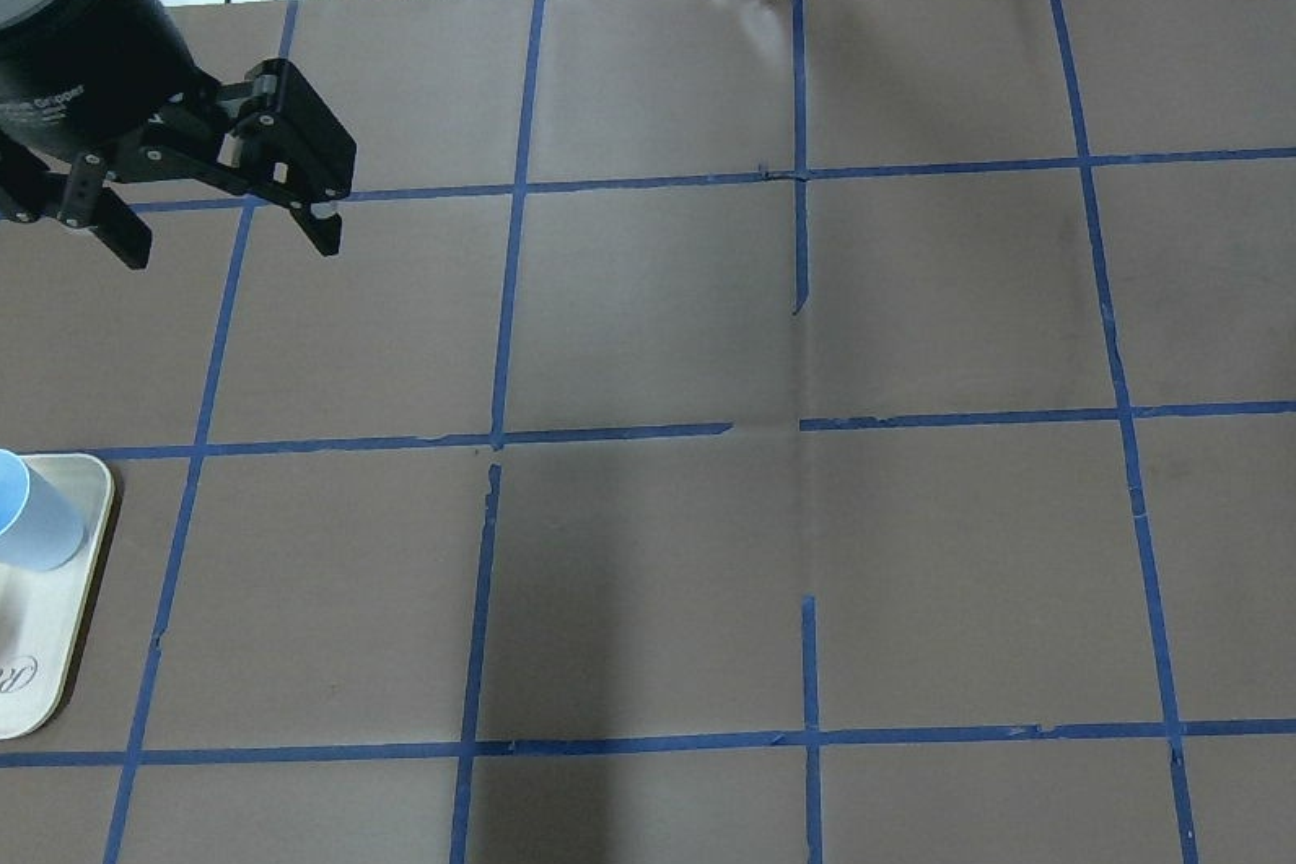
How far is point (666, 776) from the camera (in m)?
0.776
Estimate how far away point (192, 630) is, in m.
0.840
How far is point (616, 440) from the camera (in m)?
0.888
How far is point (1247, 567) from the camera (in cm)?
81.9
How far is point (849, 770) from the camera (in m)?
0.773
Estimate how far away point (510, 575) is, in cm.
84.6
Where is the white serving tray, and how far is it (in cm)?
(30, 627), 84.4 cm
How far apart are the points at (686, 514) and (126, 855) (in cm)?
44.6
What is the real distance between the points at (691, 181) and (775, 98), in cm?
11.6
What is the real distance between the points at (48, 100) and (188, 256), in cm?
64.8
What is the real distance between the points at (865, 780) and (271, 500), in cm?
50.0
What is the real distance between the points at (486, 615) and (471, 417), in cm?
16.5
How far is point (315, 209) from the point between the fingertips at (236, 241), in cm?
6.0
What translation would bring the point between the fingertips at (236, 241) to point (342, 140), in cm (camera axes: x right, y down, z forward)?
7.0, -3.4, -5.1
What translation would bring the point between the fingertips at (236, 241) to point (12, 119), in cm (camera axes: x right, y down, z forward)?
-1.5, -1.9, -13.6
